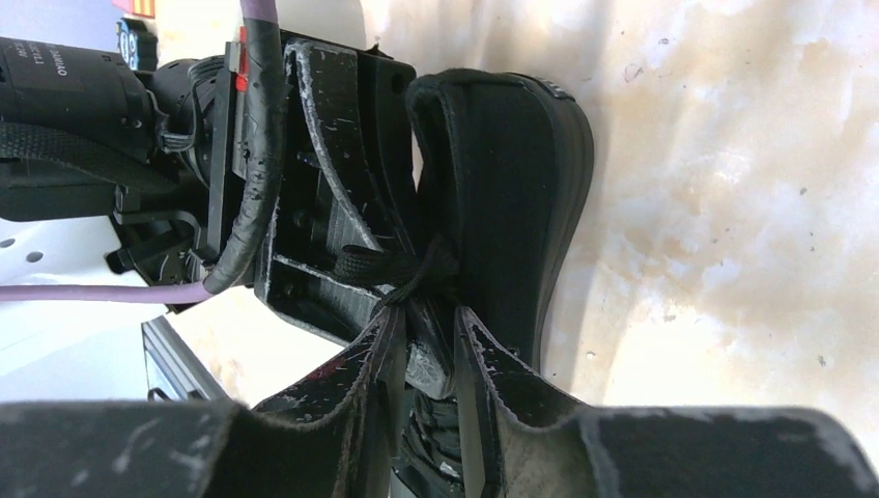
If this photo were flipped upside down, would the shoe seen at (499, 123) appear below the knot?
yes
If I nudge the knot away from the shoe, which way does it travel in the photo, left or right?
left
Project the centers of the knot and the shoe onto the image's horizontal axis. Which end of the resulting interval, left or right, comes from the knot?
left
